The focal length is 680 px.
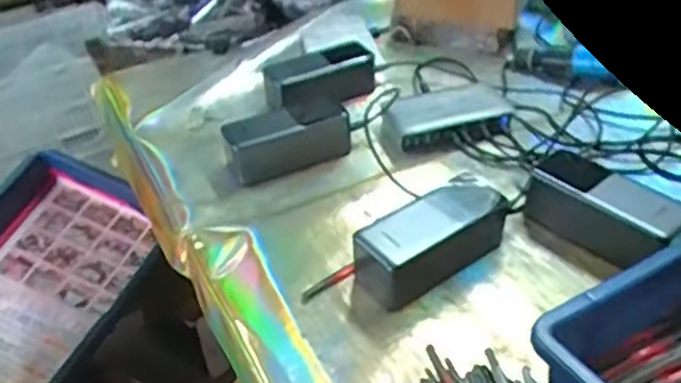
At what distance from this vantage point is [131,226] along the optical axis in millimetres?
1084

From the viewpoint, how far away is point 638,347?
46.1cm

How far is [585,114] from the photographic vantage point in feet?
2.247

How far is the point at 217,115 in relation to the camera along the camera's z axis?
2.485 ft

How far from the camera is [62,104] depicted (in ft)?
4.411

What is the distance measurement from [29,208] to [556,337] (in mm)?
873

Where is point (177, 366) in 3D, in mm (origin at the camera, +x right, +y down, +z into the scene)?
(-249, 269, 1037)

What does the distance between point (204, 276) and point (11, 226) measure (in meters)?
0.575

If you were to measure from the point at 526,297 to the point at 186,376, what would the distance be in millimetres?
679

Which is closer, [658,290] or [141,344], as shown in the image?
[658,290]

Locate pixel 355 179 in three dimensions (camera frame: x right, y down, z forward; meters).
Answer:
(0.015, -0.013, 0.681)

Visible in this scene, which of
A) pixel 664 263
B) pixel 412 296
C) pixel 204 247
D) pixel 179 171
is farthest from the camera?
pixel 179 171

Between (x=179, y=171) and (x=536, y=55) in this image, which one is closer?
(x=179, y=171)

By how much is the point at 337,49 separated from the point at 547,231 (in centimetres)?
33.9

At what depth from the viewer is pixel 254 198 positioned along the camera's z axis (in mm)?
662

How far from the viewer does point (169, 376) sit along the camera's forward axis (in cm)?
103.3

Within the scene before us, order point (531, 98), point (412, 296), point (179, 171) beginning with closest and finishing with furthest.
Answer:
point (412, 296), point (179, 171), point (531, 98)

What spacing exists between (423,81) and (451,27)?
10.8 centimetres

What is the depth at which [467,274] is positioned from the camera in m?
0.558

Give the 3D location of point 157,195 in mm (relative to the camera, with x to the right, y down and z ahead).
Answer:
(-192, 4, 712)

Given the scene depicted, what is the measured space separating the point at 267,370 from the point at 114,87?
0.451 m

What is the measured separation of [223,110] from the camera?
0.763 meters

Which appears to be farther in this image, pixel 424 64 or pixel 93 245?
pixel 93 245
